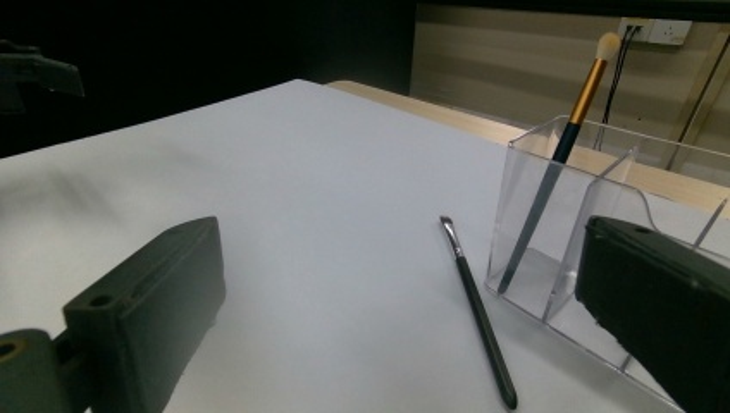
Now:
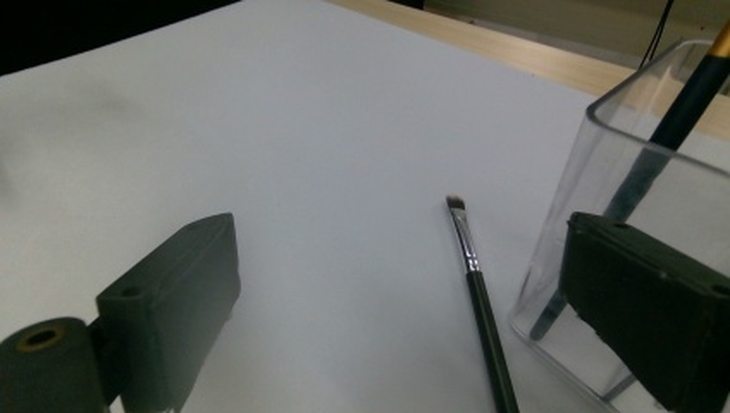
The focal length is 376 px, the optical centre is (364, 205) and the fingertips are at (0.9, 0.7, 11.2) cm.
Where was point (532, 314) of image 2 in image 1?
[497, 279]
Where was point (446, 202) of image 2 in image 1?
[440, 220]
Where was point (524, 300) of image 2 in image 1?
[491, 271]
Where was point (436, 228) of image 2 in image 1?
[433, 235]
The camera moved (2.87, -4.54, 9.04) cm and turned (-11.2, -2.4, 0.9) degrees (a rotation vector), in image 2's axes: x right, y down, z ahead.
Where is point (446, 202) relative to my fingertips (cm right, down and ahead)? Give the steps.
In image 1: (440, 220)
Lens distortion: small
Without the rotation = (440, 220) rotated by (11.2, 2.4, -0.9) degrees = (457, 144)
Disparity in y = 144 - 202 = -58 px
Pixels from centre = 144 - 205 = -61 px
Depth = (focal length * move down - pixels from centre * move ahead) / disparity = (376 * (-4.54) - (-61) * 9.04) / (-58) = (-1707.04 - (-551.44)) / (-58) = -1155.6 / (-58) = 19.9 cm
Right of the camera = (x - centre x) * depth / focal length = (446 - 364) * 19.9 / 376 = 4.3 cm
Down from the camera = (y - centre y) * depth / focal length = (202 - 205) * 19.9 / 376 = -0.2 cm
Offset = (right, down, depth) - fingertips = (4.3, -0.2, 19.9) - (0.9, 0.7, 11.2) = (3.4, -0.9, 8.7) cm
Is that point where the fingertips would close? no
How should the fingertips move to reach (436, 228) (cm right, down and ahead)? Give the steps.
In image 1: (433, 235)
Lens distortion: small
Without the rotation = (433, 235) rotated by (11.2, 2.4, -0.9) degrees = (450, 160)
Disparity in y = 160 - 228 = -68 px
Pixels from centre = 160 - 205 = -45 px
Depth = (focal length * move down - pixels from centre * move ahead) / disparity = (376 * (-4.54) - (-45) * 9.04) / (-68) = (-1707.04 - (-406.8)) / (-68) = -1300.24 / (-68) = 19.1 cm
Right of the camera = (x - centre x) * depth / focal length = (436 - 364) * 19.1 / 376 = 3.7 cm
Down from the camera = (y - centre y) * depth / focal length = (228 - 205) * 19.1 / 376 = 1.2 cm
Offset = (right, down, depth) - fingertips = (3.7, 1.2, 19.1) - (0.9, 0.7, 11.2) = (2.8, 0.5, 7.9) cm
Is that point where the fingertips would close? no
